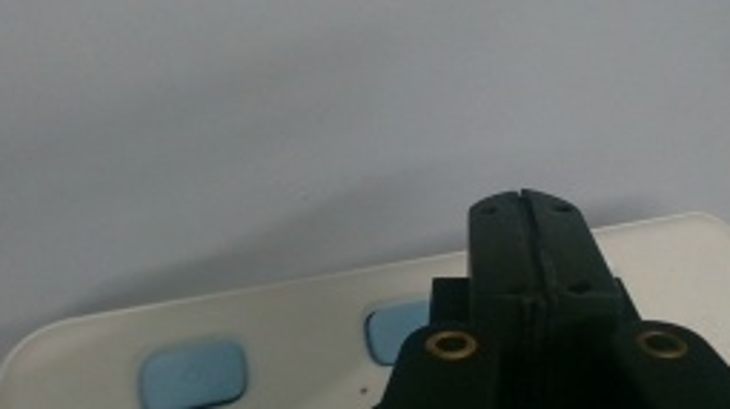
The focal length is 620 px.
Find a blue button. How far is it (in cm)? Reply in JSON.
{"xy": [193, 376], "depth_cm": 11.4}
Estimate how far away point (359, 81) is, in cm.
18.4
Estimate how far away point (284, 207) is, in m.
0.164
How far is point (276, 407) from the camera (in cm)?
11.7
